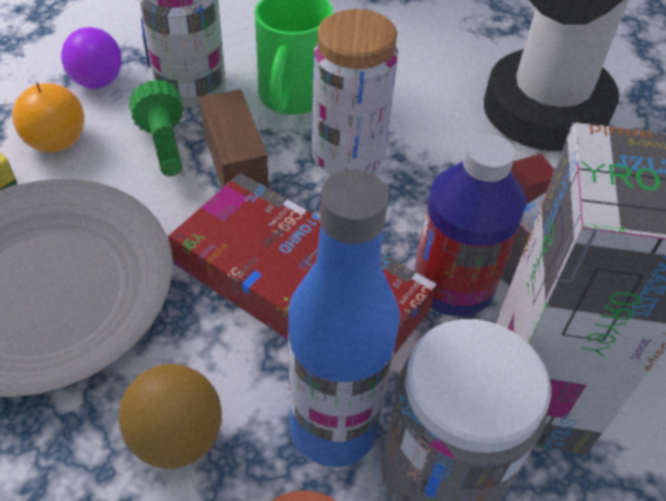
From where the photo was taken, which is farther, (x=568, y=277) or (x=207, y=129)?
(x=207, y=129)

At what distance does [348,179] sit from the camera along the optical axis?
0.335m

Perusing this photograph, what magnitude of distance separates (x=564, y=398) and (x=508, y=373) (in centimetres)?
8.1

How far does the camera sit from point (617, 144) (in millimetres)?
376

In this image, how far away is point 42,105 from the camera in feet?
2.050

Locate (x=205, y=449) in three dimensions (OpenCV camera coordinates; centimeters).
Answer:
(-8.0, 12.5, 45.9)

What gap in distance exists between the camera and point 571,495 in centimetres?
48.7

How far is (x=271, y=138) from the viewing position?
68.8 cm

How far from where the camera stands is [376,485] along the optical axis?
0.484m

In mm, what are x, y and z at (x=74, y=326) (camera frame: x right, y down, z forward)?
(-195, 58, 545)

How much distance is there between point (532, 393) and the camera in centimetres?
38.6

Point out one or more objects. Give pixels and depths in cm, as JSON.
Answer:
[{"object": "ball", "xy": [91, 58], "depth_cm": 68.3}, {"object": "block", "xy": [233, 137], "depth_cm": 62.2}, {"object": "plate", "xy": [34, 287], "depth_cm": 56.6}]

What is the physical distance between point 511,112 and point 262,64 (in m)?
0.228

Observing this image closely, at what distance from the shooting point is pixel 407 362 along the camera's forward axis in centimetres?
41.6

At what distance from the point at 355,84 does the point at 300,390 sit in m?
0.256

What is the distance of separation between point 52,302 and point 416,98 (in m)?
0.392
